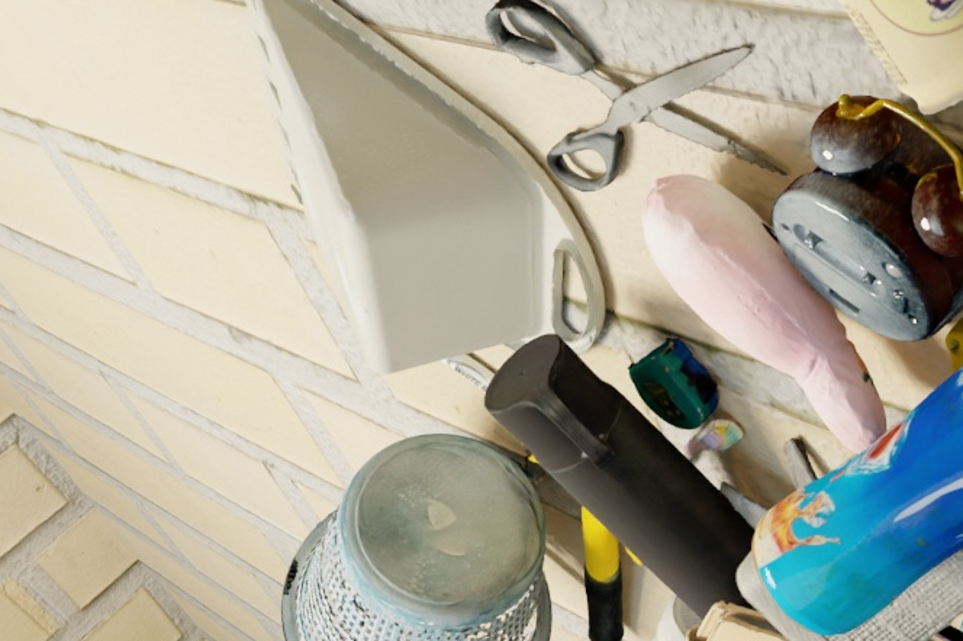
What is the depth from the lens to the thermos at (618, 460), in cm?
80.2
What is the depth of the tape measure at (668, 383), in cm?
78.9
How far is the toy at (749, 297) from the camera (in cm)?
61.5
